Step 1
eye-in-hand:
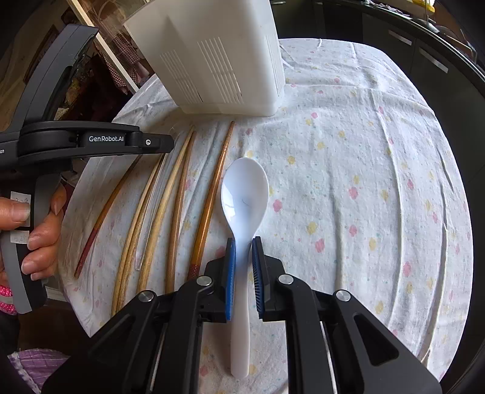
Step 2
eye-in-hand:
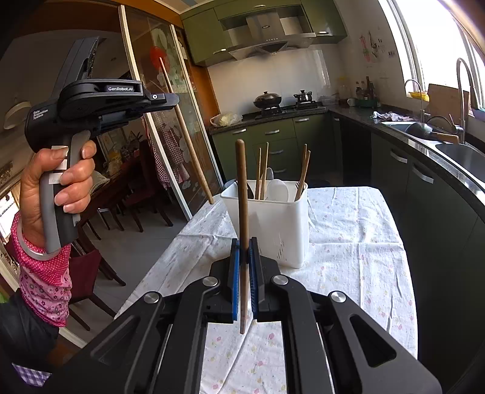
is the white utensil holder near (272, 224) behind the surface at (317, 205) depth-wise no
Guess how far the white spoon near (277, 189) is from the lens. 31.5 centimeters
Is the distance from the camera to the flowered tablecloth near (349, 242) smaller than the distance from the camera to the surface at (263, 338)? no
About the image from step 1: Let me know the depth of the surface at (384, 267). 9.4 centimeters
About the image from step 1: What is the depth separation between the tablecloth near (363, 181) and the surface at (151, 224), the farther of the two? 3.9 centimeters
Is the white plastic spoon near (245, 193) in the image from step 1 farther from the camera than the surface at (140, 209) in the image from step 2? no
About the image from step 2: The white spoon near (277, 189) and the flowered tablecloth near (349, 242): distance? 19.4 centimeters
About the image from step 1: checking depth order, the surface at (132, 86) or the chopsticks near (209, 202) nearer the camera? the chopsticks near (209, 202)
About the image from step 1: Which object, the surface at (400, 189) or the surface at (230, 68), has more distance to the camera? the surface at (230, 68)
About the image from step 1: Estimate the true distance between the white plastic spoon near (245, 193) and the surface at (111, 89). 177.1 centimeters
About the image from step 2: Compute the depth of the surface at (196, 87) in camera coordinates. 174.1 centimeters
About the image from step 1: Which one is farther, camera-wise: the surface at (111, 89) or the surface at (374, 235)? the surface at (111, 89)
